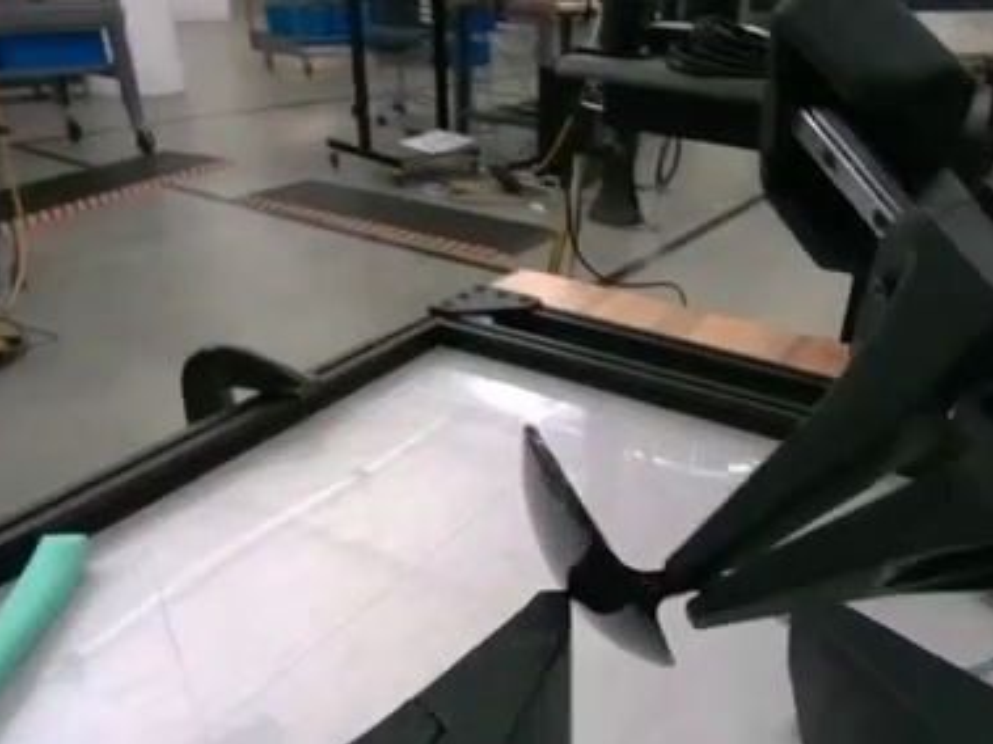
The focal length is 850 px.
[INFO] L/R of the teal handle at (40, 593) w.r.t. gripper: Left.
[INFO] remaining end effector advance to the teal handle at (40, 593): 20.8 centimetres.
